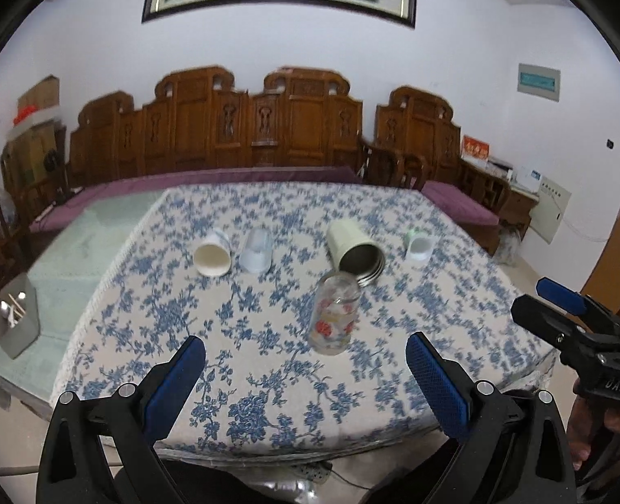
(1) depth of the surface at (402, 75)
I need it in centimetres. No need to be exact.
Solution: Close to 130 centimetres.
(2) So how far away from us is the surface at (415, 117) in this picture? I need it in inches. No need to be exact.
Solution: 56 inches from the camera.
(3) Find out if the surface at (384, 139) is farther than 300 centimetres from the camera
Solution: no
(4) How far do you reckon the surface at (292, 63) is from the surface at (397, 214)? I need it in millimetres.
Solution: Straight line: 1196 millimetres.
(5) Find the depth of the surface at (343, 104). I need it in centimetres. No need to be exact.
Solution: Depth: 136 centimetres.
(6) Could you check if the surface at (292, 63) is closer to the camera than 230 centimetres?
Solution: yes
